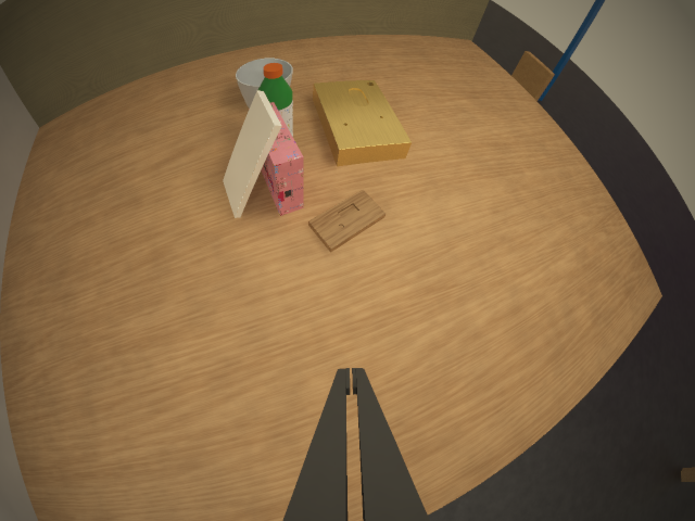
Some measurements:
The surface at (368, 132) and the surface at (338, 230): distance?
about 200 millimeters
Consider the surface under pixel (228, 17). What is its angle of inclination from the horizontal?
about 90 degrees
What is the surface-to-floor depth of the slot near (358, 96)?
about 5 millimeters
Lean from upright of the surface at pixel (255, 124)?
about 26 degrees
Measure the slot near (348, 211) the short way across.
about 17 millimeters
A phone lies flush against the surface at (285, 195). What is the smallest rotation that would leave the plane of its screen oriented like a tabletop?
about 90 degrees
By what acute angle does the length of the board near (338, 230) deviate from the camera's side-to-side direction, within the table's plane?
about 39 degrees
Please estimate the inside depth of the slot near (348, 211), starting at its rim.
about 5 millimeters
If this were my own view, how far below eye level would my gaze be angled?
about 65 degrees
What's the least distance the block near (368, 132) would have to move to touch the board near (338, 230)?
about 67 millimeters
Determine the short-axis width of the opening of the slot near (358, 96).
about 32 millimeters
